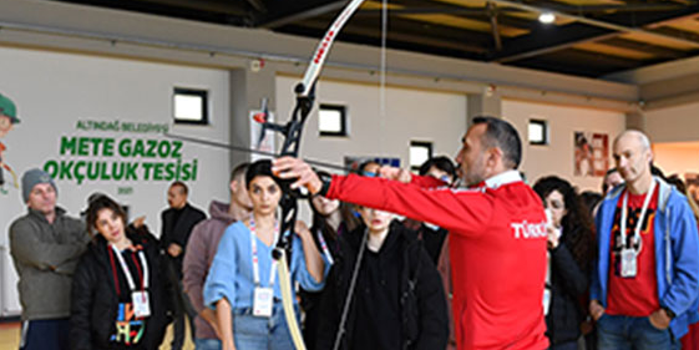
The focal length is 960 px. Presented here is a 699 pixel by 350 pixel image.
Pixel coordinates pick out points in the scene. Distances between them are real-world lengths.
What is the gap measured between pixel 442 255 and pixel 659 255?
0.93 metres

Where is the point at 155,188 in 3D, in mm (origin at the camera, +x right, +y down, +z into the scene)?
(-2684, 215, 14035)

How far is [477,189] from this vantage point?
2.80m

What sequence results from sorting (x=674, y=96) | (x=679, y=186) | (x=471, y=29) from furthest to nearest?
1. (x=674, y=96)
2. (x=471, y=29)
3. (x=679, y=186)

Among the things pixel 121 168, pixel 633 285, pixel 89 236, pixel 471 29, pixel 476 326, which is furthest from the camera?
pixel 471 29

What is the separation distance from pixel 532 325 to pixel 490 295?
0.17 m

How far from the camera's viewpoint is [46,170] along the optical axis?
13.1m

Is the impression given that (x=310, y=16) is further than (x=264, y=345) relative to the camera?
Yes

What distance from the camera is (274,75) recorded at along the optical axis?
49.7 feet

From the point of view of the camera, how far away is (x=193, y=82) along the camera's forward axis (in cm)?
1456

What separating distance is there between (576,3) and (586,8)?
761 millimetres

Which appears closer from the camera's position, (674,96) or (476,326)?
(476,326)

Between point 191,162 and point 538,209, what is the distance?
39.8 ft

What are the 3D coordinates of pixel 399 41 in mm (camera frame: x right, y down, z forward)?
(909, -2324, 17047)

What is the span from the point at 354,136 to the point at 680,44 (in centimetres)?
644

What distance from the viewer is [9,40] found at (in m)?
12.6

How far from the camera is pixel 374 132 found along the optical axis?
16352 mm

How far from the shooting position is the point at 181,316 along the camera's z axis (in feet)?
29.3

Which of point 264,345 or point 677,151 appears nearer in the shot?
point 264,345

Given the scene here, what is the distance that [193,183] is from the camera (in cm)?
1464

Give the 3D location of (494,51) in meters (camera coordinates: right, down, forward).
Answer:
(2.69, -2.28, 17.72)

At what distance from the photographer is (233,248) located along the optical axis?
13.4 feet

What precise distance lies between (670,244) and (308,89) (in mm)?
1824
